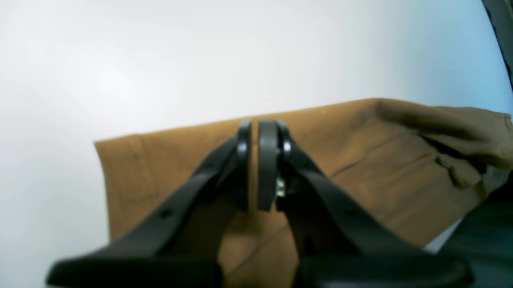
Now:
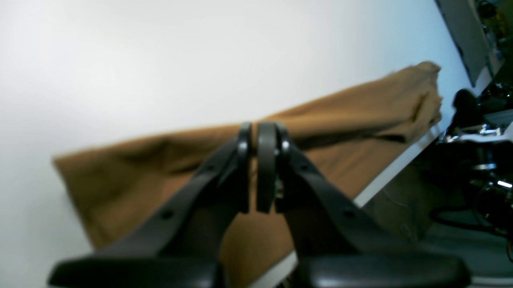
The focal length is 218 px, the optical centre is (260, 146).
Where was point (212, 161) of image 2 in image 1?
on the gripper
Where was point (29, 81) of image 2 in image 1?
out of view
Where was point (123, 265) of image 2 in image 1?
on the gripper
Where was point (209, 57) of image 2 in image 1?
[219, 118]
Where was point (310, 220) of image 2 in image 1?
on the gripper
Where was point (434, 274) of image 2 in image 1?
on the gripper
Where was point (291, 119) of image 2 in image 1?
hidden
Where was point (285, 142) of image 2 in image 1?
on the gripper
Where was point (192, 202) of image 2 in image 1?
on the gripper
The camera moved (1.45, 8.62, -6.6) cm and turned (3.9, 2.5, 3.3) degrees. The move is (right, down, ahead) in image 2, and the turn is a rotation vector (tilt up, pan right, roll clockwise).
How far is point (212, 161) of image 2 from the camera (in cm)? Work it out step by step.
Same point in image 1: it moves with the camera, so can't triangulate
Depth by eye ≈ 9.2 cm
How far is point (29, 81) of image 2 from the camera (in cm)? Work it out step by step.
Same point in image 1: out of view, so can't triangulate
Depth by eye ≈ 15.2 cm
